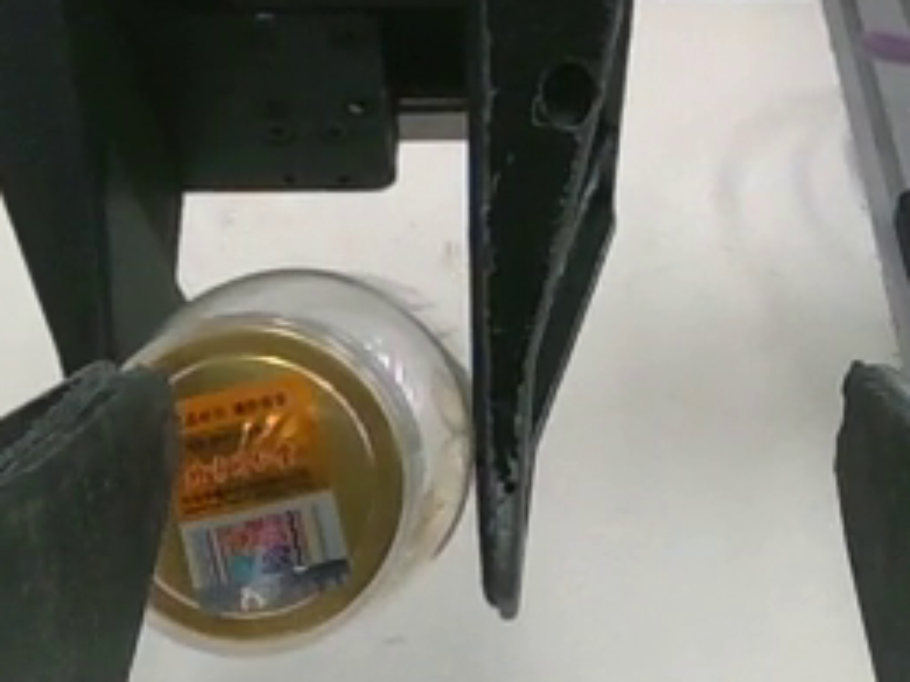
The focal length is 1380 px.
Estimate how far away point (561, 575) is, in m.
0.421
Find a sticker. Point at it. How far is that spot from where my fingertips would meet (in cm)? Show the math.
Where the fingertips would meet: pixel (495, 400), depth ~ 14.9 cm
Sticker: pixel (257, 508), depth ~ 15.8 cm
Forward = object depth - fingertip depth = 15.8 - 14.9 = 0.9 cm
Right of the fingertips ~ -2.7 cm
Down from the fingertips ~ 1.4 cm
Total distance = sqrt(forward**2 + right**2 + down**2) = sqrt(0.9**2 + (-2.7)**2 + 1.4**2) = 3.2 cm
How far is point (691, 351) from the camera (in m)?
0.495
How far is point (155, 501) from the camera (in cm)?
14.4
